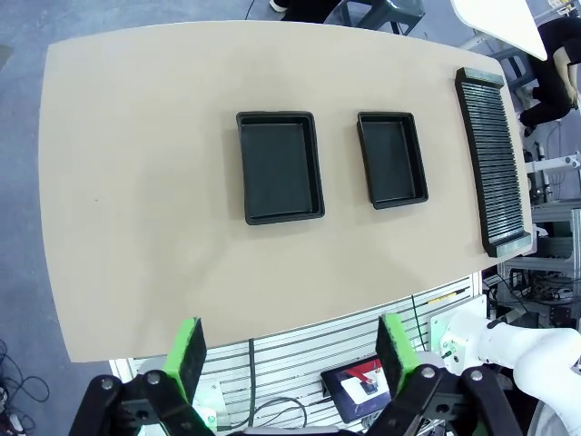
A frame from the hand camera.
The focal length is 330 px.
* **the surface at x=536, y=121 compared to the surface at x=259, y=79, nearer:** surface at x=259, y=79
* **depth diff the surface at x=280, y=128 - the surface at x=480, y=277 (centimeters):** -33.4
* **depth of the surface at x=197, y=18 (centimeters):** 135.0
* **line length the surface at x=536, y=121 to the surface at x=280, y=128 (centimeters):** 233.5
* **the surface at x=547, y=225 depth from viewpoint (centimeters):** 180.4
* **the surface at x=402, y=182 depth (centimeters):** 65.3
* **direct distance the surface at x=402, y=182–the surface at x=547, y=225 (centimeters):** 195.7
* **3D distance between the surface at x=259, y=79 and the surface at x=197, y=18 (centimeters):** 115.0
